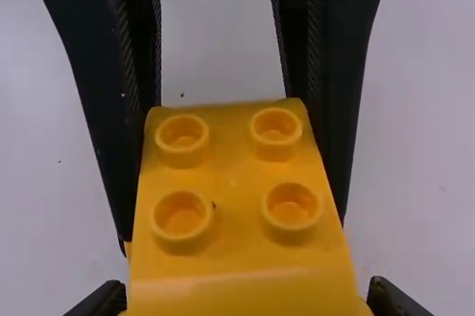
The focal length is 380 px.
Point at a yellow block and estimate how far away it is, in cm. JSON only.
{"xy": [245, 302], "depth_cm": 5.5}
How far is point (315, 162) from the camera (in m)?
0.069
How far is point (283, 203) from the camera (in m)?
0.064
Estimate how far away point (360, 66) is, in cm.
6.7
